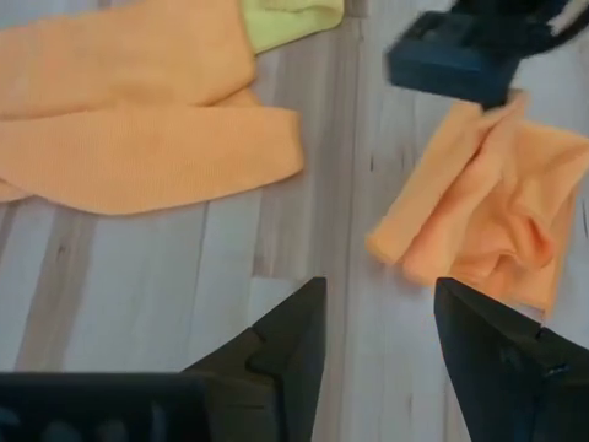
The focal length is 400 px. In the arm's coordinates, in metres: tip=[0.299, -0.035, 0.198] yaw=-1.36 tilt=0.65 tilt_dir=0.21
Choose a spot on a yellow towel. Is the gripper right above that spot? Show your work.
Yellow towel: pixel (281, 20)
Where the gripper would land: (357, 326)
Error right in the image ≈ -0.072 m
Error up in the image ≈ 0.289 m
Image right, in the arm's axes = (cos(yaw), sin(yaw)) = (cos(-1.36), sin(-1.36)) = (0.209, -0.978)
Image up, in the arm's axes = (-sin(yaw), cos(yaw)) = (0.978, 0.209)
Move = error right * image right + error up * image up = -0.072 * (0.209, -0.978) + 0.289 * (0.978, 0.209) = (0.268, 0.131) m
New position = tip + move = (0.299, -0.035) + (0.268, 0.131) = (0.567, 0.096) m
Distance to move = sqrt(0.268^2 + 0.131^2) = 0.298 m
Lined up (within 0.02 m)? 0.298 >= 0.02, so no
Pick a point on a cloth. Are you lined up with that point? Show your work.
Cloth: pixel (474, 227)
Where the gripper would land: (357, 326)
Error right in the image ≈ 0.090 m
Error up in the image ≈ 0.074 m
Image right, in the arm's axes = (cos(yaw), sin(yaw)) = (cos(-1.36), sin(-1.36)) = (0.209, -0.978)
Image up, in the arm's axes = (-sin(yaw), cos(yaw)) = (0.978, 0.209)
Move = error right * image right + error up * image up = 0.090 * (0.209, -0.978) + 0.074 * (0.978, 0.209) = (0.091, -0.073) m
New position = tip + move = (0.299, -0.035) + (0.091, -0.073) = (0.390, -0.108) m
Distance to move = sqrt(0.091^2 + (-0.073)^2) = 0.117 m
Lined up (within 0.02 m)? 0.117 >= 0.02, so no
